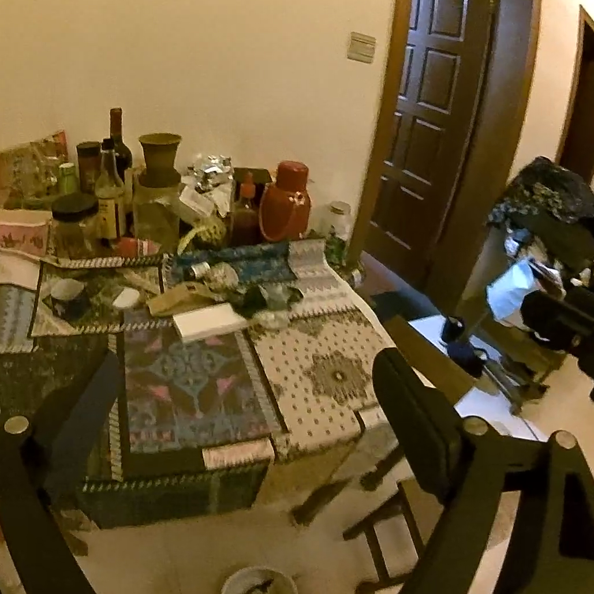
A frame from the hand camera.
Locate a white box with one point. [209, 322]
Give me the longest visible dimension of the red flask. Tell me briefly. 156 mm.
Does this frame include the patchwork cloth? Yes
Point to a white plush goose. This photo doesn't show any white plush goose.
